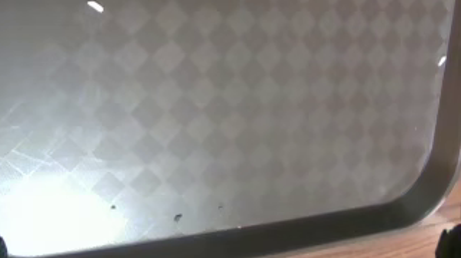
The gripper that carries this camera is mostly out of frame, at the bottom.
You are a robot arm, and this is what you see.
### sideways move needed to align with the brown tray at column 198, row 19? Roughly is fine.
Left: 1 cm

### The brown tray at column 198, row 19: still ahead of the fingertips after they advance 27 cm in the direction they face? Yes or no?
No

